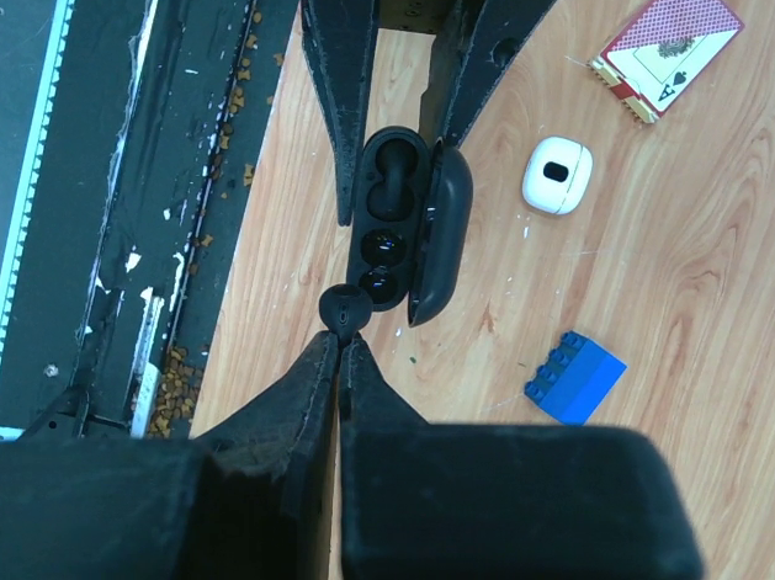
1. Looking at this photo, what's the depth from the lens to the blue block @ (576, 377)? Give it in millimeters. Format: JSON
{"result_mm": 393}
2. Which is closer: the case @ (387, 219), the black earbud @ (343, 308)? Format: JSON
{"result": "black earbud"}
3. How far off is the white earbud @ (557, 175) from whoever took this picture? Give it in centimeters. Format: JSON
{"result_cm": 38}
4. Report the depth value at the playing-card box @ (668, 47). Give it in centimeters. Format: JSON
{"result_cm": 38}
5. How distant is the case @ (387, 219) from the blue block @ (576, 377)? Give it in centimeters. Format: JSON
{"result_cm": 27}
